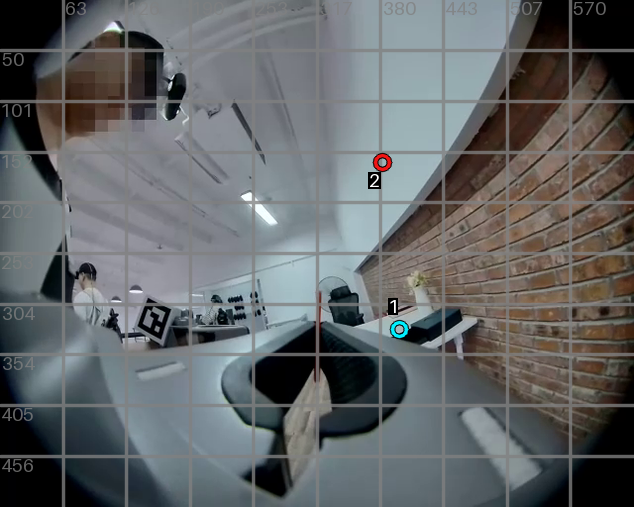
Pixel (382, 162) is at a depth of 844 millimeters.
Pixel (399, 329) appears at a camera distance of 862 millimeters.
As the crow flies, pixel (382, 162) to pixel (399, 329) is 1102 millimeters.
